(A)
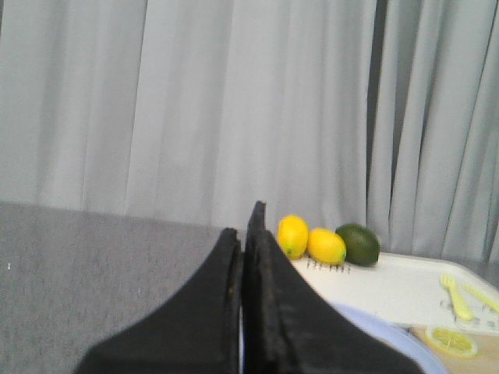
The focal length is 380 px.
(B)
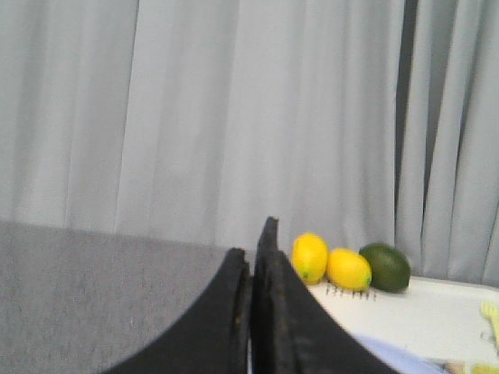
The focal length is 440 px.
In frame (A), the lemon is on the right.
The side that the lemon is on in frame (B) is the right.
